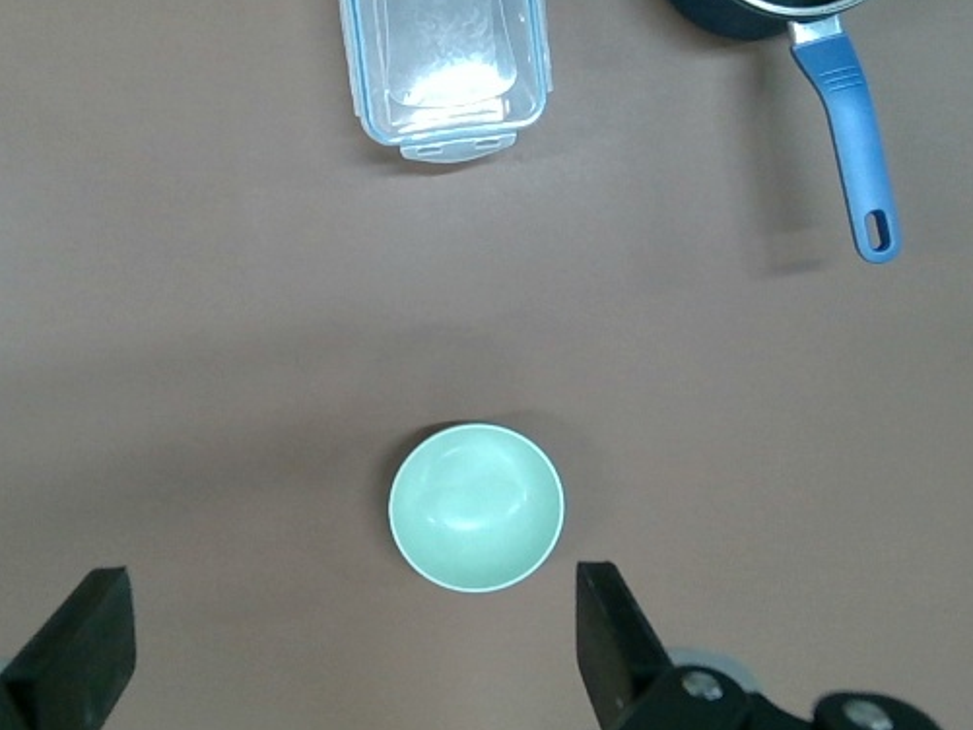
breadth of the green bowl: 137 mm
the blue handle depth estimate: 509 mm
